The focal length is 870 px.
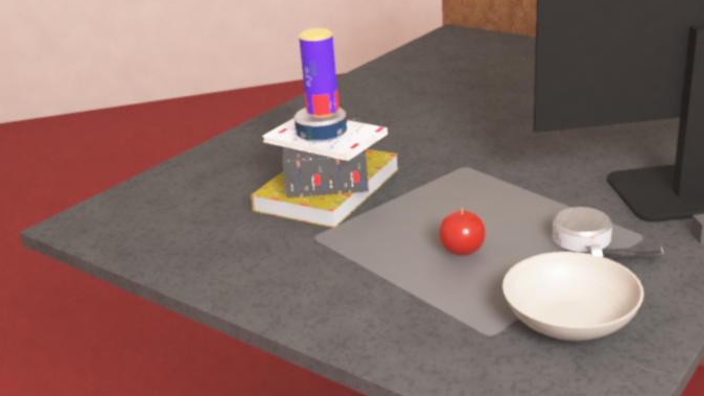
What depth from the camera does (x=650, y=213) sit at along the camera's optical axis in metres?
1.32

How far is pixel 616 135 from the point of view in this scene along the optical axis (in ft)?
5.30

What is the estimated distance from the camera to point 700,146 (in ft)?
4.36

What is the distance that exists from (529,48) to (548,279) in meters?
1.06

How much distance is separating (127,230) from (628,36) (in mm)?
831

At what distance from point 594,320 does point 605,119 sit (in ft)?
1.18

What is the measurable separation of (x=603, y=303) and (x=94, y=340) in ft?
6.02

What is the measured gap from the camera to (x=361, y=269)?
126.4 centimetres

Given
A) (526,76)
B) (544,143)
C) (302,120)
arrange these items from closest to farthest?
1. (302,120)
2. (544,143)
3. (526,76)

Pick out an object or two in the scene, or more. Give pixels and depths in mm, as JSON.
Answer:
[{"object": "bowl", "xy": [572, 295], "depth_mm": 1152}, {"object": "book", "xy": [330, 148], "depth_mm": 1387}]

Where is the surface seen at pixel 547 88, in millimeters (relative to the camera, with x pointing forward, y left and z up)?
(1289, -291, 163)

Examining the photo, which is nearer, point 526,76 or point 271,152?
point 271,152

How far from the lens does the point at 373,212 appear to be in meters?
1.41

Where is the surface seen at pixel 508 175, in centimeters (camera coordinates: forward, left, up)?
(150.1, -27.0, 4.0)

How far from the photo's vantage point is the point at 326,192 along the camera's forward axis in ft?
4.63

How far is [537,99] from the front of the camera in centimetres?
129.6

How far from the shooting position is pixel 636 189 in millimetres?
1398
